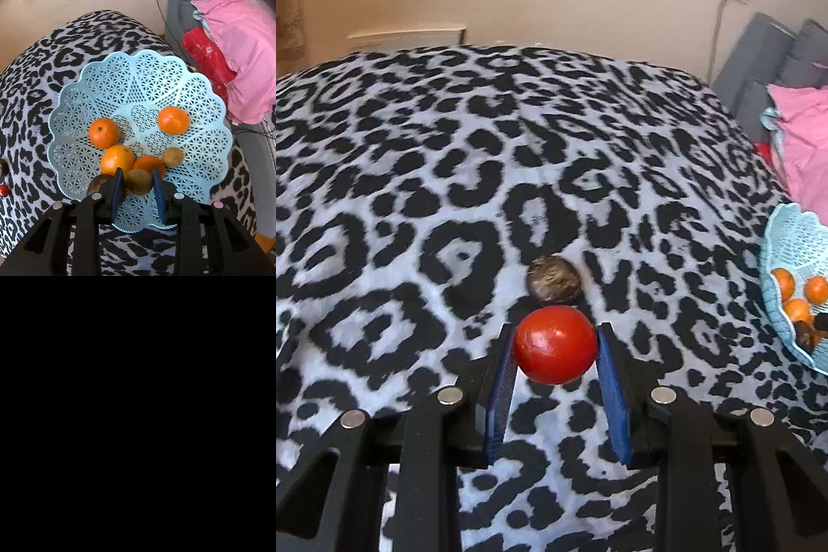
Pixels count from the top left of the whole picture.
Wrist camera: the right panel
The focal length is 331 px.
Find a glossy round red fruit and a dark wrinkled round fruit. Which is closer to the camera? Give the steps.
Glossy round red fruit: at (555, 344), depth ≈ 10.5 cm
Dark wrinkled round fruit: at (555, 274), depth ≈ 24.1 cm
Compare the depths: 10.5 < 24.1
Answer: glossy round red fruit
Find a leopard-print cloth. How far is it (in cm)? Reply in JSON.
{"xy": [373, 196], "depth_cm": 24.7}
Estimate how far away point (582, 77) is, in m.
0.411
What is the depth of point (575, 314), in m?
0.113
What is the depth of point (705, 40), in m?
1.072
